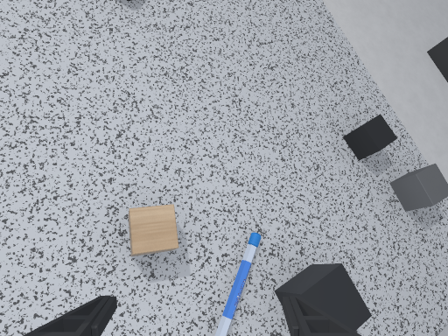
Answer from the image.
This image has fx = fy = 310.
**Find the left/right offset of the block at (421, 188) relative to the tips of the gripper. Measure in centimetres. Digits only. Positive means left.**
-18.3

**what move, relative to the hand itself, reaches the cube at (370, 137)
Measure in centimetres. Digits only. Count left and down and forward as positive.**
-13.9, -4.8, 17.9

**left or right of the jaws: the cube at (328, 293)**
right

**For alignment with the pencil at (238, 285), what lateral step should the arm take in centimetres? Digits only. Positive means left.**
-1.8

